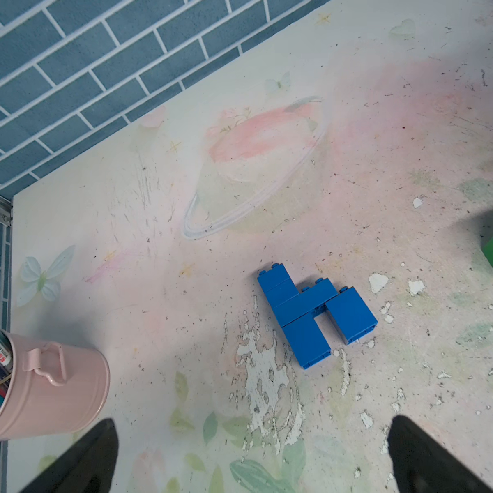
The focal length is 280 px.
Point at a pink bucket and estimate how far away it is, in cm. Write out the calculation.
Location: (57, 392)
Edges: (10, 333), (26, 437)
Size in the image = √((26 - 10)² + (437 - 333)²) = 105 px
Real size ≈ 9.7 cm
Depth = focal length × real size / size in the image = 280 × 9.7 / 105 = 25.9 cm
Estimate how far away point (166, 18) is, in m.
0.43
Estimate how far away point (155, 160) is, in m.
0.46
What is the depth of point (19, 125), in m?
0.47
